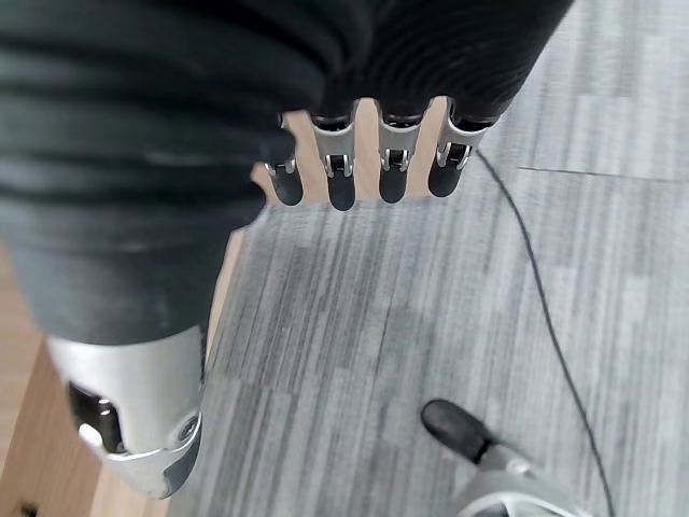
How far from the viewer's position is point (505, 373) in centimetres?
55.0

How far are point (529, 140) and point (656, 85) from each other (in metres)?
0.229

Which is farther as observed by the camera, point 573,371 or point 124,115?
point 573,371

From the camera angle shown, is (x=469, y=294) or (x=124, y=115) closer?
(x=124, y=115)

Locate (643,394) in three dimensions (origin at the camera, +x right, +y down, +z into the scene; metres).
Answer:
(0.470, 0.178, 0.501)

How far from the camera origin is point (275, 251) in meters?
0.685

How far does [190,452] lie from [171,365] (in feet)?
0.179

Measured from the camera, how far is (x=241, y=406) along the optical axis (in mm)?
641

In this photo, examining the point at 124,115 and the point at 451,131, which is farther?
the point at 451,131

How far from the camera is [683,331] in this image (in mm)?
504

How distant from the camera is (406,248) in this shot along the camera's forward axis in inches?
24.53

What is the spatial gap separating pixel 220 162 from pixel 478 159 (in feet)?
2.169

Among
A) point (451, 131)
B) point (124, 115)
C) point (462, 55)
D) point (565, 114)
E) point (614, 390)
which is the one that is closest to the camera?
point (124, 115)

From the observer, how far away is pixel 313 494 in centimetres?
58.4

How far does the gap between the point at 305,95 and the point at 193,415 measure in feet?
0.271

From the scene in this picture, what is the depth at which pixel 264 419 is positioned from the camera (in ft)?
2.057

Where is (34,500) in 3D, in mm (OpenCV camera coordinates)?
(-552, 422, 624)

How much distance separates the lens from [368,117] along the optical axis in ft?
1.341

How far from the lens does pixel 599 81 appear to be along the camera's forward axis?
59.3 centimetres

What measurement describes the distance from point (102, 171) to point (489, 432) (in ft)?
2.059

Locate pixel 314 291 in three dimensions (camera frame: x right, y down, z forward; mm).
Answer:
(-26, 31, 649)

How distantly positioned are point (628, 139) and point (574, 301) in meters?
0.294

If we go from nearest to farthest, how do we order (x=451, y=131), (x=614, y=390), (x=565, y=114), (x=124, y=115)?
1. (x=124, y=115)
2. (x=451, y=131)
3. (x=614, y=390)
4. (x=565, y=114)
